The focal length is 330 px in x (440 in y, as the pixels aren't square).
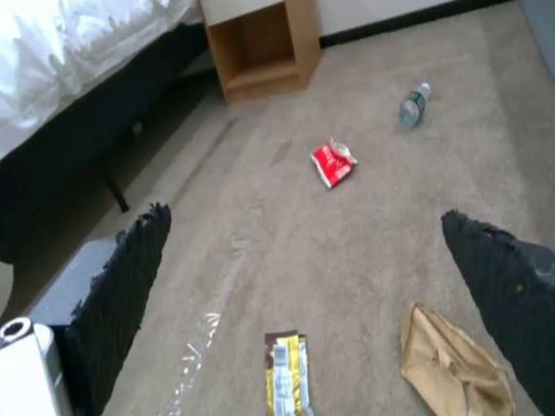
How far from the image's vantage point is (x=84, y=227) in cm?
119.9

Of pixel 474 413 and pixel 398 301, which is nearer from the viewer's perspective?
pixel 474 413

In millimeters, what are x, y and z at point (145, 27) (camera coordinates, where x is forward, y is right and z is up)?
(1216, -483, 495)

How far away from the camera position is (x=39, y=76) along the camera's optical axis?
33.90 inches

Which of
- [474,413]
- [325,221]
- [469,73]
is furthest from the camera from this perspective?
[469,73]

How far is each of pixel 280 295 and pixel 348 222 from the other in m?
0.22

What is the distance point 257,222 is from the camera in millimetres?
900

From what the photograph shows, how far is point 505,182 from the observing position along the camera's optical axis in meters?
0.72

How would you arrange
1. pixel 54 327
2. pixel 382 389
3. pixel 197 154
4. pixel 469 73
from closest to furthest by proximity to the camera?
pixel 54 327
pixel 382 389
pixel 469 73
pixel 197 154

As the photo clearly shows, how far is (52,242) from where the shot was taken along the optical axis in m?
1.19

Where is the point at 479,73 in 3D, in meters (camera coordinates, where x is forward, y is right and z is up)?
(1.068, 0.653, 0.328)

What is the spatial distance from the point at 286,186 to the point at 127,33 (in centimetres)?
70.2

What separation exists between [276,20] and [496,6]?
3.133ft

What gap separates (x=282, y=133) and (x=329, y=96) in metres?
0.24

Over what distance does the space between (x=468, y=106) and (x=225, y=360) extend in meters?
0.85

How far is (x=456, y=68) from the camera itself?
1.14 metres

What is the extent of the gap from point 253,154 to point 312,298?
1.975 feet

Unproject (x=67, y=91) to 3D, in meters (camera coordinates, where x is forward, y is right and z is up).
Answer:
(0.953, -0.603, 0.251)

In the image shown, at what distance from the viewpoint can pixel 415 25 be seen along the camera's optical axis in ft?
5.06

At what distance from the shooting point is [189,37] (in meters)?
1.53

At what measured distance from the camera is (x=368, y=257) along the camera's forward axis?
2.289ft

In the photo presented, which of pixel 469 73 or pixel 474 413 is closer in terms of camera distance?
pixel 474 413

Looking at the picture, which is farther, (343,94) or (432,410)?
(343,94)
